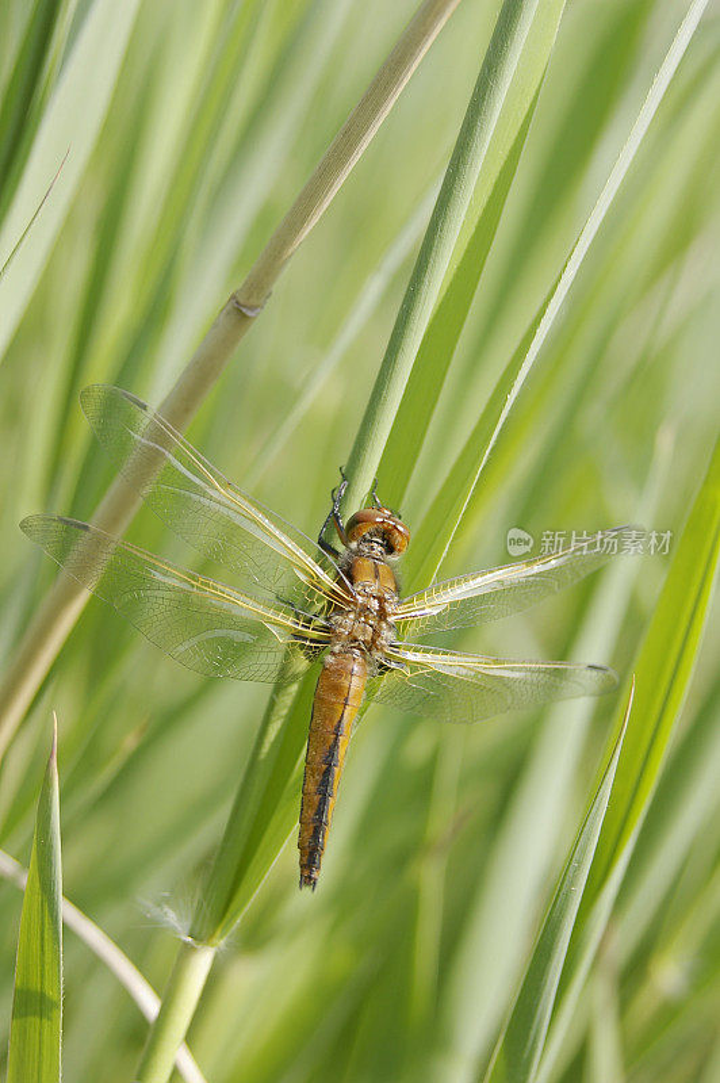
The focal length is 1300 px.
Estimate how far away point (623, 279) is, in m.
0.176
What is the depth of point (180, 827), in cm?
16.9
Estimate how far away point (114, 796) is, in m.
0.172
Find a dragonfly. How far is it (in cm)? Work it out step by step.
Location: (309, 600)
Edges: (25, 519), (609, 689)
Size in pixels = sqrt((609 - 25)^2 + (689 - 519)^2) = 608 px
Physical size ≈ 6.8 cm
Depth = focal length * physical size / size in pixels = 1300 * 6.8 / 608 = 14.5 cm
